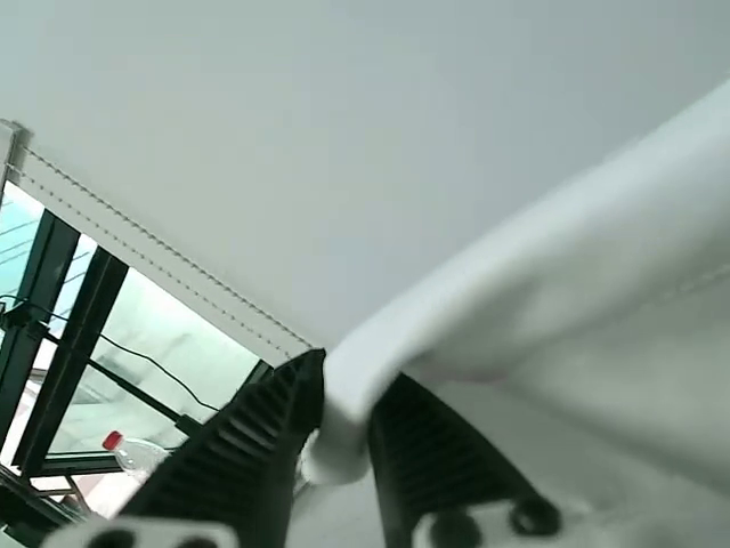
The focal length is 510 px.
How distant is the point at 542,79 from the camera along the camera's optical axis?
422 mm

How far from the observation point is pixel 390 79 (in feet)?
1.503

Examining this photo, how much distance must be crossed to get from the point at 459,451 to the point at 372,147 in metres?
0.417

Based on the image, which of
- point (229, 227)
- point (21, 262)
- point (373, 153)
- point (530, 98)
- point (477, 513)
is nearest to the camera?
point (477, 513)

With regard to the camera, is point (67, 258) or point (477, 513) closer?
point (477, 513)

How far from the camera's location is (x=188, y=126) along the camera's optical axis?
20.31 inches

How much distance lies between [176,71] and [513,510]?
527 millimetres

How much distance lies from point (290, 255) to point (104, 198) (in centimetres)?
21.4

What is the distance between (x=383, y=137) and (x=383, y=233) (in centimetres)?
9.1

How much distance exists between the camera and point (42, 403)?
1.032m

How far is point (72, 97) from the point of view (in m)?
0.534

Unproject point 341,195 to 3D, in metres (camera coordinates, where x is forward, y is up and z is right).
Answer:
(0.503, 0.078, -0.021)

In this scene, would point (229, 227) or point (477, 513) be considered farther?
point (229, 227)

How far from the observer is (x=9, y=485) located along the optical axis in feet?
3.361

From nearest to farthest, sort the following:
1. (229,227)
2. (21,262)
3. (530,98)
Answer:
1. (530,98)
2. (229,227)
3. (21,262)

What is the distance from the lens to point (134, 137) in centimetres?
53.2

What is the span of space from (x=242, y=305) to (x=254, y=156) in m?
0.159

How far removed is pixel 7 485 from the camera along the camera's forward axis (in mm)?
1022

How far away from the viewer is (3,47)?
536 millimetres

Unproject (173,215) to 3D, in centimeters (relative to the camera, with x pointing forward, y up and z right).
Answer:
(54.8, 6.4, -20.1)

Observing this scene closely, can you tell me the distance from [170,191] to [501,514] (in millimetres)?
531

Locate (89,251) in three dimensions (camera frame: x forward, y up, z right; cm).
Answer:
(91.9, 4.2, -48.6)

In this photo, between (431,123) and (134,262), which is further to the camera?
(134,262)
